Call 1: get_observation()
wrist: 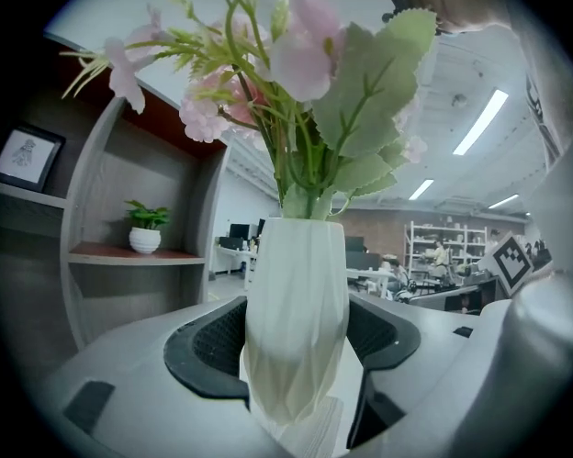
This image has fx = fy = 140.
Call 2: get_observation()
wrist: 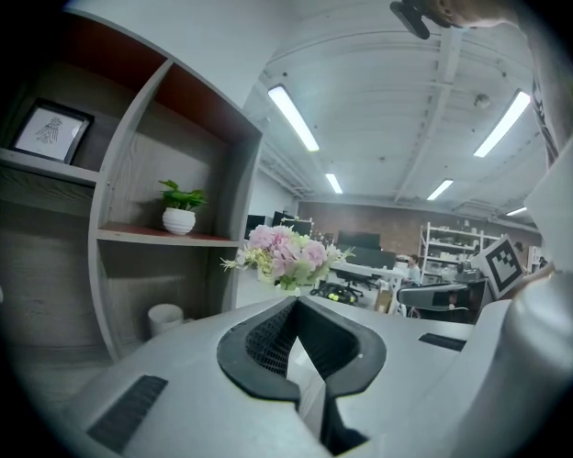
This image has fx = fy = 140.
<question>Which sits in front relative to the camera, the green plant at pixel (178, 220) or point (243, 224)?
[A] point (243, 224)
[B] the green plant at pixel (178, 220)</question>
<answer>[B]</answer>
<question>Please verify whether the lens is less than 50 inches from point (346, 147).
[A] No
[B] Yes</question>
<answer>[A]</answer>
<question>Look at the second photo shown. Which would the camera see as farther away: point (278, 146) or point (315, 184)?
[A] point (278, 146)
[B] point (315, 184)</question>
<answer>[B]</answer>
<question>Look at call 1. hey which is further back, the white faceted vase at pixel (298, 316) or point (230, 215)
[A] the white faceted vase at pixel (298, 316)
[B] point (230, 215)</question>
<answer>[B]</answer>
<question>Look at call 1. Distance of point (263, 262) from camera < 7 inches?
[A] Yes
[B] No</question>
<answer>[A]</answer>
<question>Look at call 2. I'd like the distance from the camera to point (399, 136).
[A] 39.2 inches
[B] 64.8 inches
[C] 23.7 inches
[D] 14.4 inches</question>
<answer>[B]</answer>
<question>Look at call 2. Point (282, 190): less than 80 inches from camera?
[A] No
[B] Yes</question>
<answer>[A]</answer>
